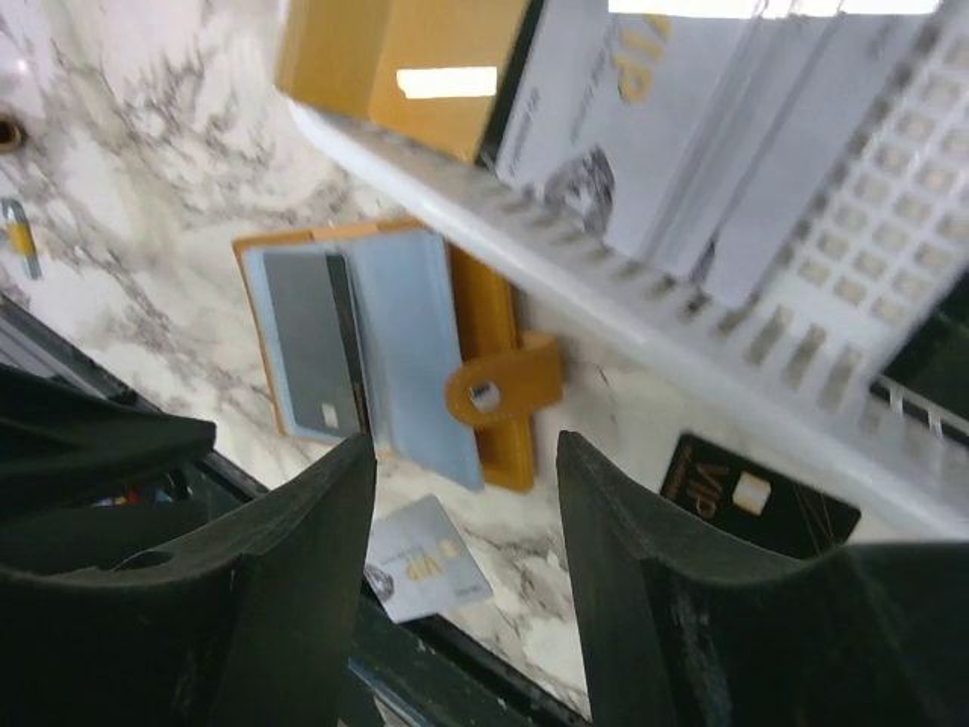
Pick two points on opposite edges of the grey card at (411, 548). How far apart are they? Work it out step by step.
Real size ≈ 5.3 cm
Edge pixels: (394, 514), (442, 610)
Size in the image = √((442 - 394)² + (610 - 514)²) = 107 px
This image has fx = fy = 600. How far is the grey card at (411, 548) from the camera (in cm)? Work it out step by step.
Depth = focal length · real size / size in the image = 600 · 5.3 / 107 = 29.7 cm
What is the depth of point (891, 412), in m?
0.137
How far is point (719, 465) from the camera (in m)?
0.184
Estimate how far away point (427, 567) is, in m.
0.287
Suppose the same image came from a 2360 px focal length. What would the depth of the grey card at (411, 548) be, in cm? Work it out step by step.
Depth = focal length · real size / size in the image = 2360 · 5.3 / 107 = 116.9 cm
